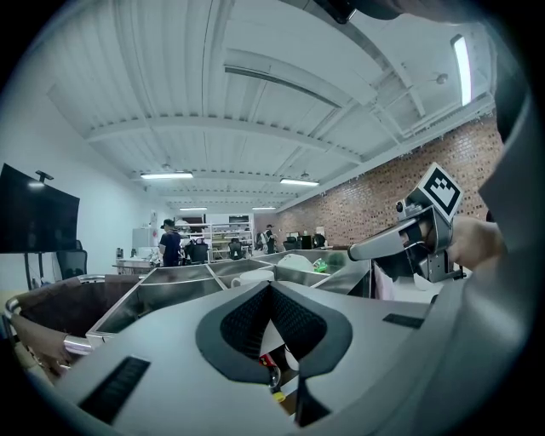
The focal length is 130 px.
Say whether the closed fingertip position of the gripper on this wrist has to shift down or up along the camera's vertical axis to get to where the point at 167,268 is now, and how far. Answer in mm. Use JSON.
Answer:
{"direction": "down", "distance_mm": 160}

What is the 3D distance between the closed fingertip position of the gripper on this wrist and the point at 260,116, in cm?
226.2

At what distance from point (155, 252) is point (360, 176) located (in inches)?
199.59

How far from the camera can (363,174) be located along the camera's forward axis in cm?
298.2

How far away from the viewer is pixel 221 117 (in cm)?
157.8

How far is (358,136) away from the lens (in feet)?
6.813

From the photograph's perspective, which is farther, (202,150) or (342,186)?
(342,186)

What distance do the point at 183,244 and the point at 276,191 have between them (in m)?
3.879

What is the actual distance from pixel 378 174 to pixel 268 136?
287.3cm

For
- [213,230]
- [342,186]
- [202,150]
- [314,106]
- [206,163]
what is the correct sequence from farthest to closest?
[213,230]
[342,186]
[206,163]
[202,150]
[314,106]

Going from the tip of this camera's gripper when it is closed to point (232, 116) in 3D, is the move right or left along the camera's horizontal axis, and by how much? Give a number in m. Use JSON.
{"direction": "left", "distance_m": 0.615}

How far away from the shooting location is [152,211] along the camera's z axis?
3.230 meters

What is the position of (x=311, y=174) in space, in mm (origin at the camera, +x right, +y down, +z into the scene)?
(1214, -1361, 3784)

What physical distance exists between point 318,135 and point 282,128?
27.80 inches

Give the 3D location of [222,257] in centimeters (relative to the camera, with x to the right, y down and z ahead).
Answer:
(-209.1, 168.6, 511.2)

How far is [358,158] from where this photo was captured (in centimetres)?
276.8

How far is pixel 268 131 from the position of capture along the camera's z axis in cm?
187.4

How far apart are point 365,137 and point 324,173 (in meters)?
1.724

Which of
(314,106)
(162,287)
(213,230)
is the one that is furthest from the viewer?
(213,230)

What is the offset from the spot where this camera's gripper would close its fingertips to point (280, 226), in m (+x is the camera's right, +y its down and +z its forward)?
(0.354, 0.337, 5.351)

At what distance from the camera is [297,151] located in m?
2.587

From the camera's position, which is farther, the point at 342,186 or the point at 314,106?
the point at 342,186

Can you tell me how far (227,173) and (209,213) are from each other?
6.446ft

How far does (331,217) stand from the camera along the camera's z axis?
3.853 m

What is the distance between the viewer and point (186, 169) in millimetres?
2837

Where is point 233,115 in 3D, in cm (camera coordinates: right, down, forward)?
(-57.8, -154.8, 159.2)

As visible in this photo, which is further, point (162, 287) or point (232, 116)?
point (232, 116)
